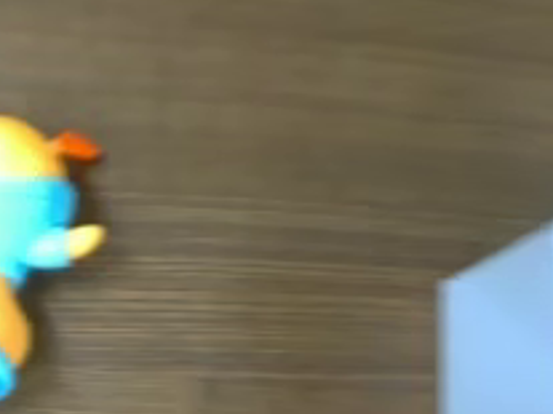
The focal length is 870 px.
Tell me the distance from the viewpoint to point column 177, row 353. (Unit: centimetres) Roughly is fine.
32

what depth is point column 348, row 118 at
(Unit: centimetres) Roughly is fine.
37

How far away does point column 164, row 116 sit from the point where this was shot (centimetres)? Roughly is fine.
35

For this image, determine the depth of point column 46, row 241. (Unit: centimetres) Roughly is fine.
29

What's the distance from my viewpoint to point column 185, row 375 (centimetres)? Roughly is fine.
32

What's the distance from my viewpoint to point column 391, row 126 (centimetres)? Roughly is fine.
37

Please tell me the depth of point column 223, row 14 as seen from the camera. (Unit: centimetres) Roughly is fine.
37

